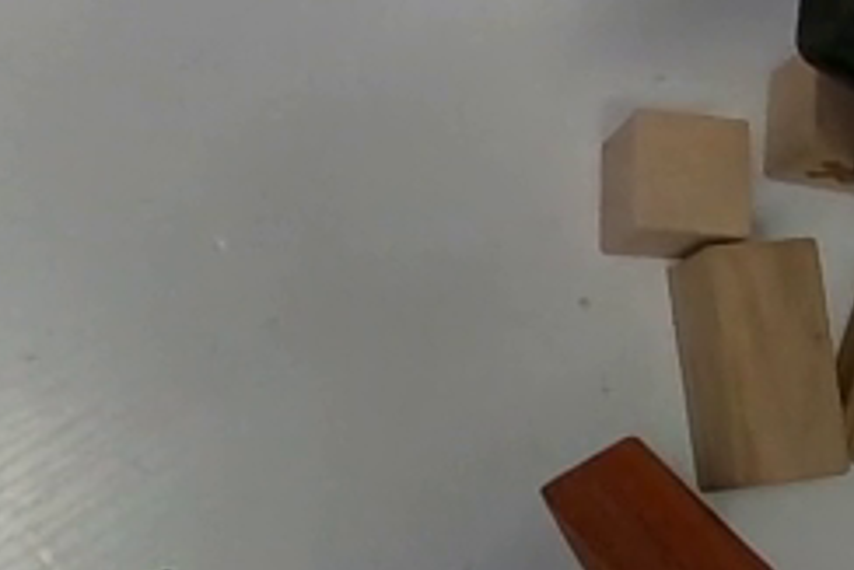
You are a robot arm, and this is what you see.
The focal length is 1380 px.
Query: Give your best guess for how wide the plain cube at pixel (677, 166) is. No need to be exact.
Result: The plain cube at pixel (677, 166): about 4 cm.
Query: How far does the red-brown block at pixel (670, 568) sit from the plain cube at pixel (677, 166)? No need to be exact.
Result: Best guess: 10 cm.
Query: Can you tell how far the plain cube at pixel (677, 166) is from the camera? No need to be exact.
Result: I'd say 33 cm.
